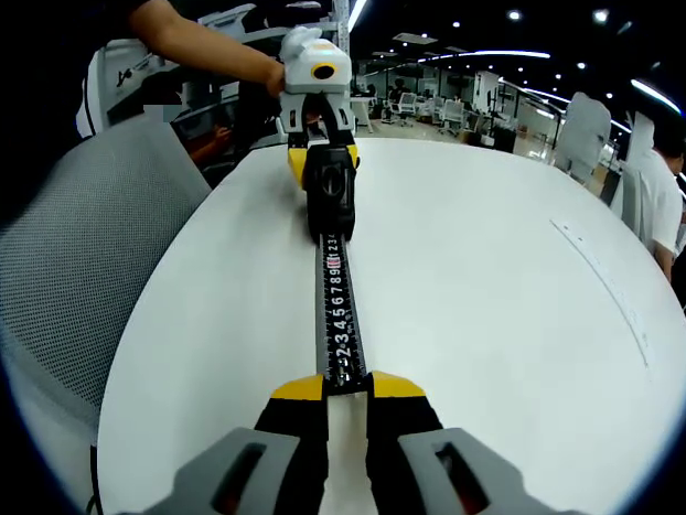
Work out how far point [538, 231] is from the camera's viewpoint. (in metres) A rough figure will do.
0.25

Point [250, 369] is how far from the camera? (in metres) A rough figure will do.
0.14

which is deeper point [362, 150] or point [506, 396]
point [362, 150]

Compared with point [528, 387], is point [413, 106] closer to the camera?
no

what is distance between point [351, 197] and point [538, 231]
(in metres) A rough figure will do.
0.28

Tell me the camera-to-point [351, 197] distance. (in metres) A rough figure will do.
0.22

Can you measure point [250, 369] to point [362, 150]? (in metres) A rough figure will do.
0.50

